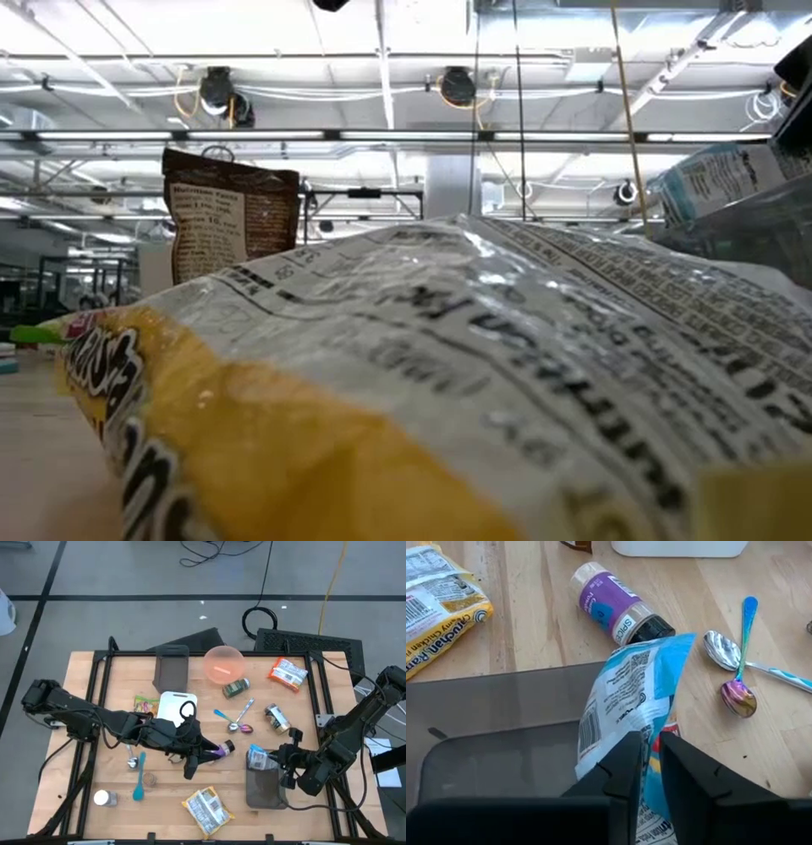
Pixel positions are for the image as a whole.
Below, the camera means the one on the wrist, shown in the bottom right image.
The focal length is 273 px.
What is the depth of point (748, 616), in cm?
31.9
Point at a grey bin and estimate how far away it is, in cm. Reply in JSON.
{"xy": [478, 735], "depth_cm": 22.9}
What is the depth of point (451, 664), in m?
0.256
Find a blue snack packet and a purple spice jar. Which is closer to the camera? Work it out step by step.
Blue snack packet: pixel (634, 701), depth ≈ 11.9 cm
Purple spice jar: pixel (617, 608), depth ≈ 25.1 cm
Compare the depths: 11.9 < 25.1
Closer: blue snack packet
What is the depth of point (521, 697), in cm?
24.8
